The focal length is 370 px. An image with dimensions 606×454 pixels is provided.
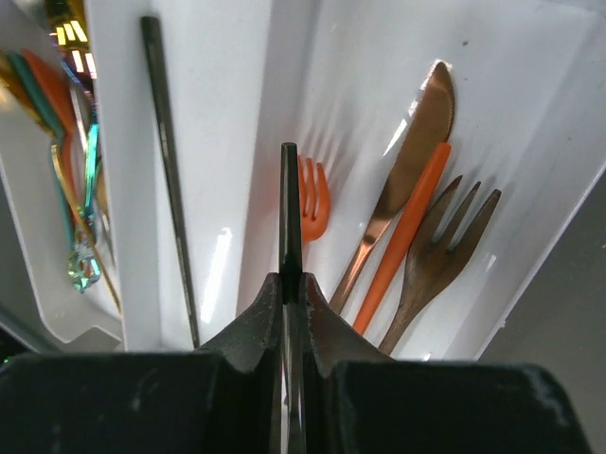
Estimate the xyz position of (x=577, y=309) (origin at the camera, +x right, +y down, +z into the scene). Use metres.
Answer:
(0.109, 0.032, 0.146)

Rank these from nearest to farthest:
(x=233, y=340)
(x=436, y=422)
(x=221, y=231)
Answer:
(x=436, y=422)
(x=233, y=340)
(x=221, y=231)

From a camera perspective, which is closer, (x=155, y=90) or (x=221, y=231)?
(x=155, y=90)

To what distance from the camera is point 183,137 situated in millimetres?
190

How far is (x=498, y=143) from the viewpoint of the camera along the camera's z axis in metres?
0.130

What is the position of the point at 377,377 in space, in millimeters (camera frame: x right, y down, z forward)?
(7, 13, 33)

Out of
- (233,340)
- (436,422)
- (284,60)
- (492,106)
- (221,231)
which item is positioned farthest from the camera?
(221,231)

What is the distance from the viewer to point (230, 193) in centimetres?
19.2

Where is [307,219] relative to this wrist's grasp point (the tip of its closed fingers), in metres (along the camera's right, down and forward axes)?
(0.006, -0.025, 0.023)

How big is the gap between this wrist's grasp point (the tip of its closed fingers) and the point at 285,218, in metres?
0.029

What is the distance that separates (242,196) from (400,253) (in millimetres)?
83

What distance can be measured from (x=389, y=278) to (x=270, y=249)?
2.52 inches

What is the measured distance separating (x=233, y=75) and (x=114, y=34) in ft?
0.170

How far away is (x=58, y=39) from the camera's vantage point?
0.167 metres

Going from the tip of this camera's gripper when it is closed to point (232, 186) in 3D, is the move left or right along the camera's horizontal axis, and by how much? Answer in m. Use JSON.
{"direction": "left", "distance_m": 0.032}

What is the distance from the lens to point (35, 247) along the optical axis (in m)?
0.245

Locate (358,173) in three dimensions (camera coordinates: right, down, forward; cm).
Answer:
(2.4, -2.4, 15.7)

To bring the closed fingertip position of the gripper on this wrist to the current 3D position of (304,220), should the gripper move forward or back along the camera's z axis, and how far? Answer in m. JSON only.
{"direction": "forward", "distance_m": 0.024}

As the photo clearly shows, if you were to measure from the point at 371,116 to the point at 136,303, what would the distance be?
0.622 ft

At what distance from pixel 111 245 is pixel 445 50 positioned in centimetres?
23.0

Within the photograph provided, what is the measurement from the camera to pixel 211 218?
205 mm

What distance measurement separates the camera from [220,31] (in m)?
0.156

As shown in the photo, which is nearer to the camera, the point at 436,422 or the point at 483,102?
the point at 436,422

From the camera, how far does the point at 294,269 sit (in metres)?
0.136

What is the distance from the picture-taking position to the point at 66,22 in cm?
15.9

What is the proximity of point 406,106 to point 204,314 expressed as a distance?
0.182 metres
